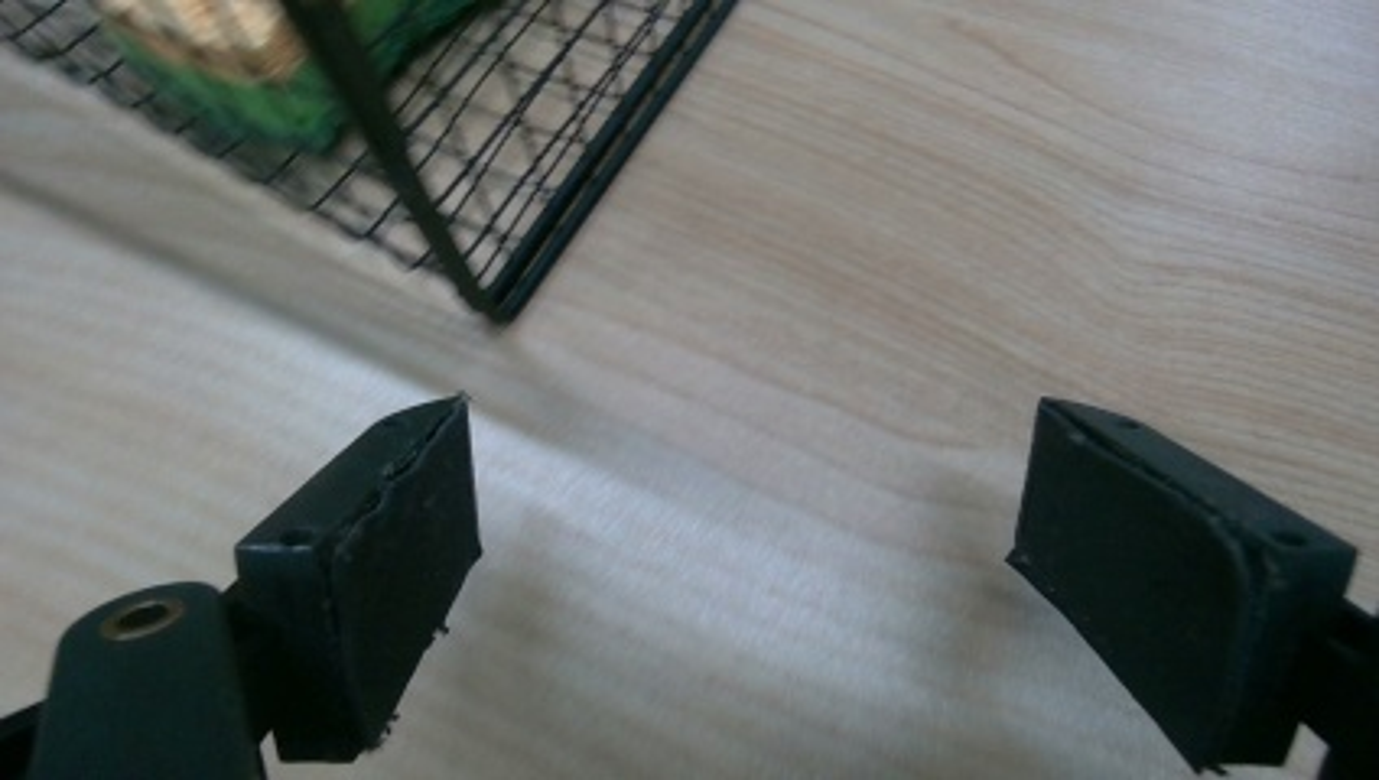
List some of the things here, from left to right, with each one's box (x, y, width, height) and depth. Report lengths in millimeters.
- black wire basket: [0, 0, 735, 322], 146 mm
- green and beige object: [94, 0, 381, 150], 124 mm

